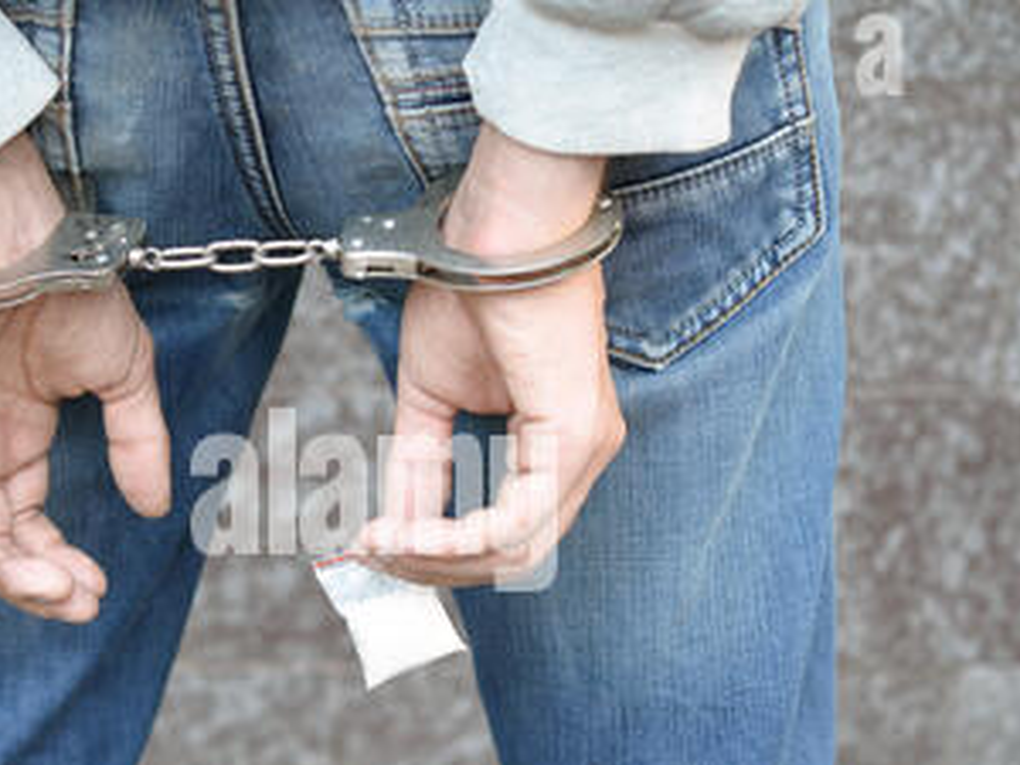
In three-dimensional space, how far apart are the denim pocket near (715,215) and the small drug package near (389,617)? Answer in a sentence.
The distance from the denim pocket near (715,215) to the small drug package near (389,617) is 195 mm.

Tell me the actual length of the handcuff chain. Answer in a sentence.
The true length of the handcuff chain, not its pixel size, is 77 mm.

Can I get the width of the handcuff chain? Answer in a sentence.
The handcuff chain is approximately 11 mm in width.

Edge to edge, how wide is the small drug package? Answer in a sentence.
To fit around the small drug package, the fingers should spread 35 mm.

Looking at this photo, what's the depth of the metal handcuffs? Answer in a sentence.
From the lens, the metal handcuffs is about 805 mm away.

